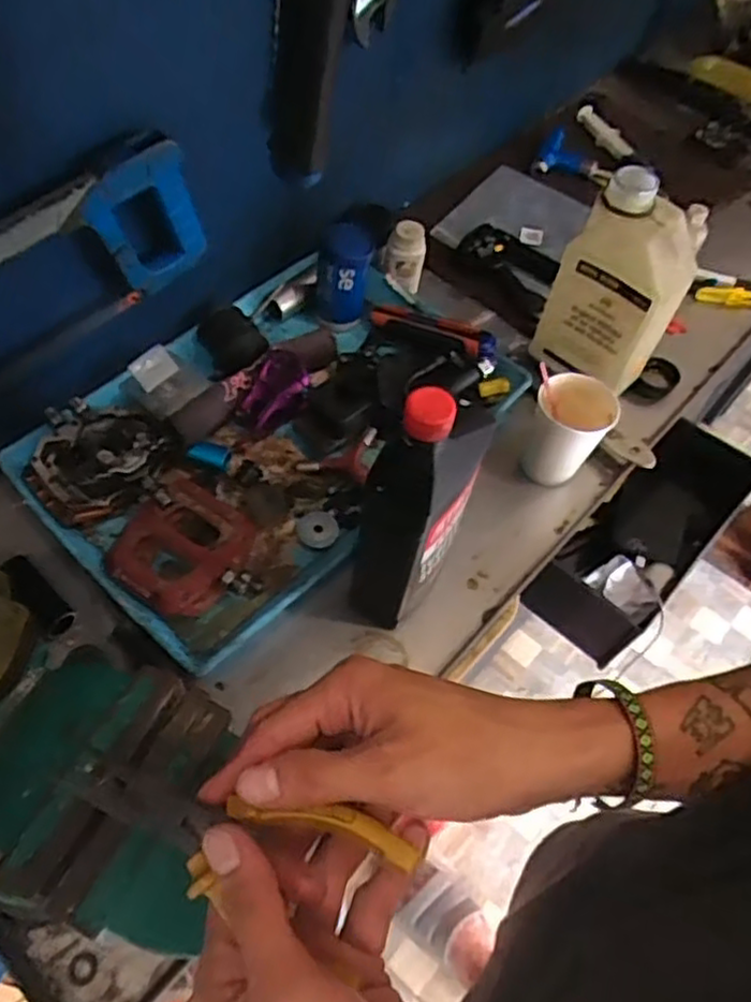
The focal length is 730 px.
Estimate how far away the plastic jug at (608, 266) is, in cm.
68.5
